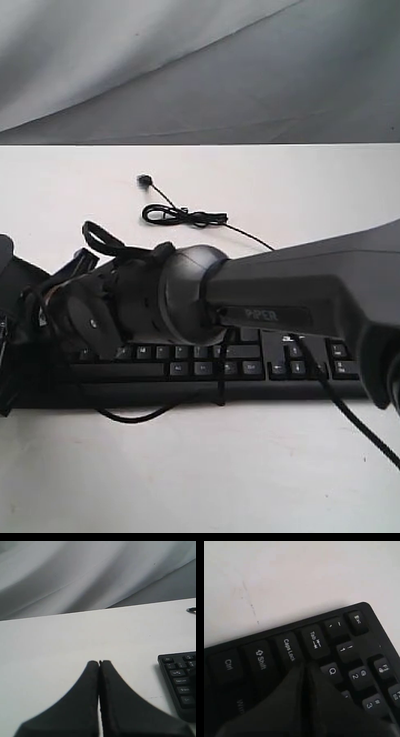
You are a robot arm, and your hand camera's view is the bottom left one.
1. What's the range from the camera to the bare desk at (49, 655)? Tell me briefly.
Close to 48.6 centimeters.
2. How far does the camera sit from the point at (9, 586)? Tell me briefly.
Looks like 92.2 centimeters.
3. Could you work out the distance between the point at (20, 691) and the bare desk at (49, 655)? Tell me briefly.
I'd say 11.3 centimeters.
4. Would you say the point at (20, 691) or the point at (122, 604) is farther from the camera? Tell me briefly.
The point at (122, 604).
5. nearer the camera? the point at (74, 549) or the point at (161, 646)
Tell me briefly.
The point at (161, 646) is closest.
6. Depth to the point at (194, 584), please. Tell me briefly.
The depth is 97.1 centimeters.
